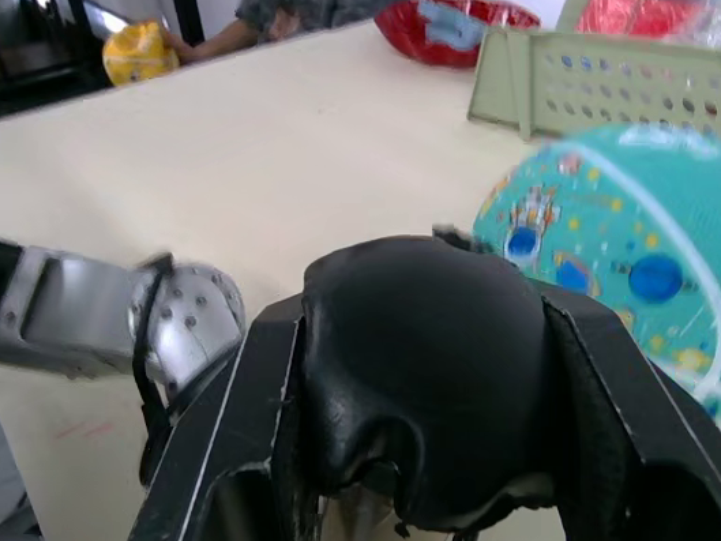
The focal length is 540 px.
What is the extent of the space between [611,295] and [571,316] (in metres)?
0.161

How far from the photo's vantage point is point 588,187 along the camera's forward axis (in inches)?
9.10

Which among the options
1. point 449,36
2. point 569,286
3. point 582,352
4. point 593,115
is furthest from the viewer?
point 449,36

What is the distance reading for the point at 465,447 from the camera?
0.060m

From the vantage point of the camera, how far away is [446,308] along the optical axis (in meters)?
0.068

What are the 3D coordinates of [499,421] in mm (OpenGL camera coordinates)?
(16, -18, -62)

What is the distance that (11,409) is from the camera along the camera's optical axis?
1.117 feet

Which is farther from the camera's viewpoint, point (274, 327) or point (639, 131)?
point (639, 131)

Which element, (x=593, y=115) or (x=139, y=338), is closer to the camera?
(x=139, y=338)

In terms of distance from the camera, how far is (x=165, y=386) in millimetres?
261

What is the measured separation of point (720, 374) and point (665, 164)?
90 mm

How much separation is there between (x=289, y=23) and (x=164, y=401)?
43.54 inches

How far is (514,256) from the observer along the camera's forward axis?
0.243m

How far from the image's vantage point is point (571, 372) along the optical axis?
0.068m

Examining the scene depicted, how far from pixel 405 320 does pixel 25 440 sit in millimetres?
348

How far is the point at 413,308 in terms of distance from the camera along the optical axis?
0.222ft

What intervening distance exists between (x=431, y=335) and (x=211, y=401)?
0.028 meters

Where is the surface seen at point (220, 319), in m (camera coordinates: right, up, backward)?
(-0.071, -0.025, -0.269)

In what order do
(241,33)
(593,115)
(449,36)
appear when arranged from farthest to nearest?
(241,33), (449,36), (593,115)

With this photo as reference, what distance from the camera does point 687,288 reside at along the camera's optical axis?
7.97 inches

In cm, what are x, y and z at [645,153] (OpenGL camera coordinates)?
(12.7, 5.2, -23.3)

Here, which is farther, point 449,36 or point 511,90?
point 449,36
